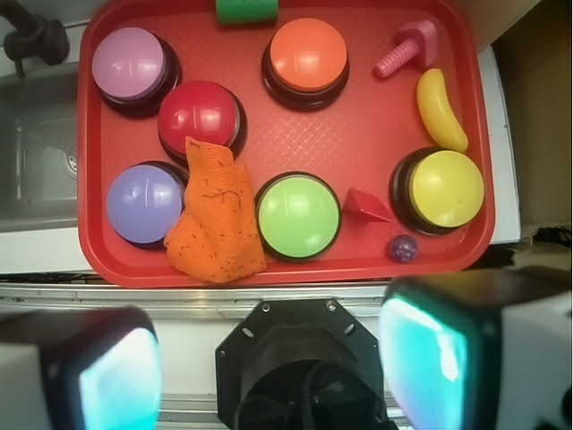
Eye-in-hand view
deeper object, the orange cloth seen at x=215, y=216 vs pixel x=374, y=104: Pixel x=374, y=104.
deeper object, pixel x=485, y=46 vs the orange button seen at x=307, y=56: Pixel x=485, y=46.
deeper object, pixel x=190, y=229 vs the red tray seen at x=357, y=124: The red tray seen at x=357, y=124.
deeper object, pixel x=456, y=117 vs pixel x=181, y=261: Pixel x=456, y=117.
